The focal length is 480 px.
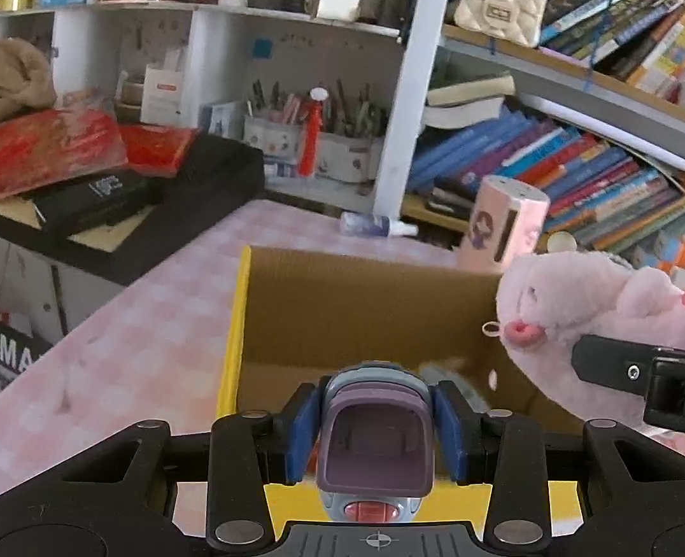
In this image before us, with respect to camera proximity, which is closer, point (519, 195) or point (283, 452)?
point (283, 452)

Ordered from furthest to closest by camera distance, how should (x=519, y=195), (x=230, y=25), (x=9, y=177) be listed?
(x=230, y=25) > (x=9, y=177) > (x=519, y=195)

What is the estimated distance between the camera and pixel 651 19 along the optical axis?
548 mm

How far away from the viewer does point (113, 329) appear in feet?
1.40

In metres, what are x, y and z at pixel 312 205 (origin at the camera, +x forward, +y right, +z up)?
(0.823, -0.052, 0.127)

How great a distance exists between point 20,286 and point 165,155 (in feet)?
2.61

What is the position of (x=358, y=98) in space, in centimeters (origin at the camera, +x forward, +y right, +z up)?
(91.5, 2.9, 36.3)

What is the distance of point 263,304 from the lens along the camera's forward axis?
393 mm

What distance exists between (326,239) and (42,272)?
873 millimetres

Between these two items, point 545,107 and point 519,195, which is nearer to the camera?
point 519,195

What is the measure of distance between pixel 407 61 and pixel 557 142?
11.02 inches

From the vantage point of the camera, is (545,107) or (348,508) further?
(545,107)

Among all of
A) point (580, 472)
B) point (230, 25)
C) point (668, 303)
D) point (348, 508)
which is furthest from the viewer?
point (230, 25)

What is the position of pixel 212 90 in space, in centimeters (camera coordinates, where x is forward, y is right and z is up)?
(87.1, -26.4, 37.1)

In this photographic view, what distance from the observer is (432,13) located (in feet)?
1.91

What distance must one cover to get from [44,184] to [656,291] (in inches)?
28.90

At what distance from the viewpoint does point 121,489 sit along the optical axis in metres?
0.07

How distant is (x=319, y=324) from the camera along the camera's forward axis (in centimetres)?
40.8

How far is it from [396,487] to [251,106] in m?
0.92

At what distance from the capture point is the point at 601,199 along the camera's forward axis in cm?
70.5

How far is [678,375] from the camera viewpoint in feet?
0.38

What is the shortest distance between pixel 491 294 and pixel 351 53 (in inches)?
27.71

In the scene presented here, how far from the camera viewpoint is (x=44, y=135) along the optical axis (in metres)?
0.71
